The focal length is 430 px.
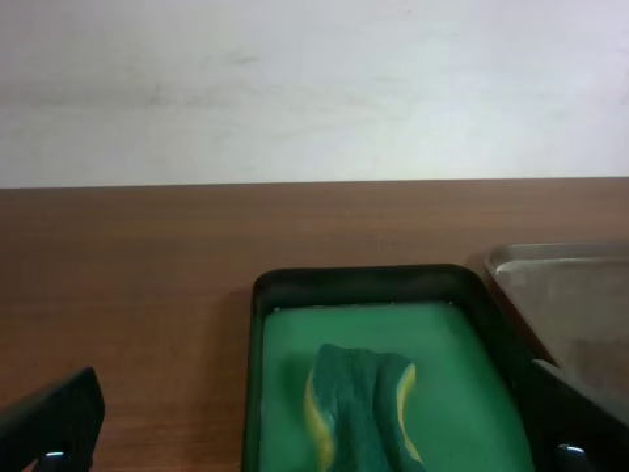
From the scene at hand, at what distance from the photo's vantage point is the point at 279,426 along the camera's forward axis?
27.1 centimetres

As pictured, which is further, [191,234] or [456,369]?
[191,234]

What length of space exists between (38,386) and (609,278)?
1.682 feet

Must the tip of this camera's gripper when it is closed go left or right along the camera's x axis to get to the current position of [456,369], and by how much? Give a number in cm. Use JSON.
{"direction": "right", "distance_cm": 10.7}

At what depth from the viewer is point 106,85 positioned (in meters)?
0.540

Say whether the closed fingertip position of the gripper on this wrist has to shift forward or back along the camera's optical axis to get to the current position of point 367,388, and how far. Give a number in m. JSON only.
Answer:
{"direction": "forward", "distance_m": 0.170}

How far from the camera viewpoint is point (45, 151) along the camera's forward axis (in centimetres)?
57.0

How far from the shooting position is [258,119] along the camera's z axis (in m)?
0.579

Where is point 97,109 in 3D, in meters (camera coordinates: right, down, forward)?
(-0.283, -0.165, 0.553)

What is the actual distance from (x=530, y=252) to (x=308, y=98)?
0.334 meters

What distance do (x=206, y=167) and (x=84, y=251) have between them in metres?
0.206

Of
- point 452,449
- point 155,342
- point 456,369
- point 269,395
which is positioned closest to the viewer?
point 452,449

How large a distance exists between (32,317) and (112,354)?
0.097 meters

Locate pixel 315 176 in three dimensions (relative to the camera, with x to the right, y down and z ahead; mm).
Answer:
(1, -87, 624)

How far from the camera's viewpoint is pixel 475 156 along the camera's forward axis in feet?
2.066

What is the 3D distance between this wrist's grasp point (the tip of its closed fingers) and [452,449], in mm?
208

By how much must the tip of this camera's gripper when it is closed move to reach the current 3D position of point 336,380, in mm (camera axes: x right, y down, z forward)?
(15, 58, 175)

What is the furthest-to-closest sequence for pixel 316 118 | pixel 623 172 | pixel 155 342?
1. pixel 623 172
2. pixel 316 118
3. pixel 155 342

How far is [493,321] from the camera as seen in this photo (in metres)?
0.335

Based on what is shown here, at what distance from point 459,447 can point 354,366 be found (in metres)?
0.079

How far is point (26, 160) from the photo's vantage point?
57.4cm

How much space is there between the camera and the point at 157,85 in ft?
1.792

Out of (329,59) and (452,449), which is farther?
(329,59)

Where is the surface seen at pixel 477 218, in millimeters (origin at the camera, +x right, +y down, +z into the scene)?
(205, -22, 534)

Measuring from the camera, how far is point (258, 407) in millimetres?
282

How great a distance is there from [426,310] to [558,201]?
33.8 cm

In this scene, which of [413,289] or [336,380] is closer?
[336,380]
